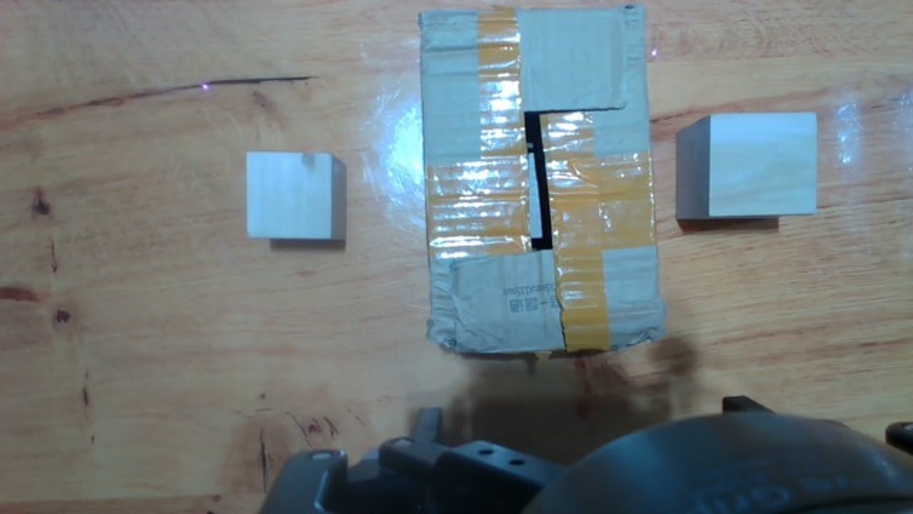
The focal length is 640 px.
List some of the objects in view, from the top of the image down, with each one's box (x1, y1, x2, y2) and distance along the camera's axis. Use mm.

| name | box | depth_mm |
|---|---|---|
| taped cardboard box | [419, 6, 665, 353] | 310 |
| white wooden block | [676, 113, 817, 220] | 366 |
| white wooden block | [247, 151, 347, 240] | 378 |

